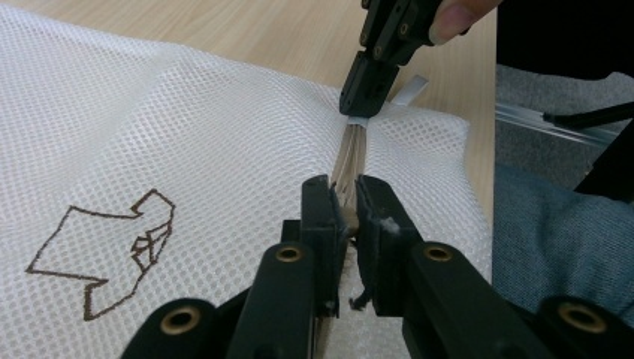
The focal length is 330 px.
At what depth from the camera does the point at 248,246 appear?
6.47 inches

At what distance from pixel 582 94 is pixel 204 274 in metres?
1.785

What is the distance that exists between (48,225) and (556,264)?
322 mm

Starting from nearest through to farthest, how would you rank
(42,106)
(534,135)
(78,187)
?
(78,187)
(42,106)
(534,135)

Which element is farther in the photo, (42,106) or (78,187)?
(42,106)

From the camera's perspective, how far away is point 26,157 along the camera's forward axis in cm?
18.6

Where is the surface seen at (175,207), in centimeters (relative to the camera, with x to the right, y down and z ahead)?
(-7.7, 1.5, 17.5)

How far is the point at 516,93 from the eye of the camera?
4.476 feet

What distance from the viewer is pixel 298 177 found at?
0.187 meters

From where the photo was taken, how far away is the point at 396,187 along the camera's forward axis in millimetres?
184

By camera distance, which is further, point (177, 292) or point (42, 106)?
point (42, 106)

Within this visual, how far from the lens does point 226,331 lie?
0.205 ft

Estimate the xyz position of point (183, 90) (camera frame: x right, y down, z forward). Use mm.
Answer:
(-89, -60, 216)

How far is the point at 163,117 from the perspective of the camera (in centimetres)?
20.5

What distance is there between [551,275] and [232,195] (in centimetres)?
23.2

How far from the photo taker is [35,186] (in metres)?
0.177

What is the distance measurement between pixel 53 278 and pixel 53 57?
17.1cm
